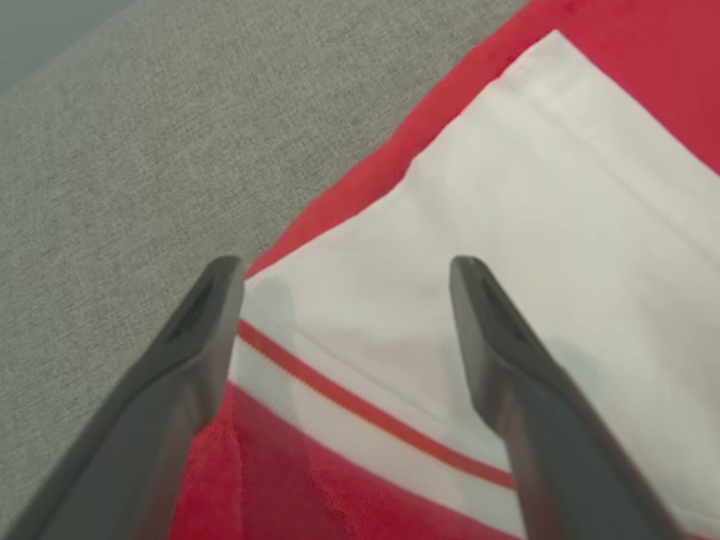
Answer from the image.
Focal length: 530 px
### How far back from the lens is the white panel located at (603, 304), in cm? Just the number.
13.8

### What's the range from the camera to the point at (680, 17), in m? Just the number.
0.147

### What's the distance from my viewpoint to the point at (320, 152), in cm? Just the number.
17.6

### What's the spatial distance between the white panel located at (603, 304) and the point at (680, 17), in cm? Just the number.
8.5

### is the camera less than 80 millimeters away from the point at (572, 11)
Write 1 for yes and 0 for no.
0

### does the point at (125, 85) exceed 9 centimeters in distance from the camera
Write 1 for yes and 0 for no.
1

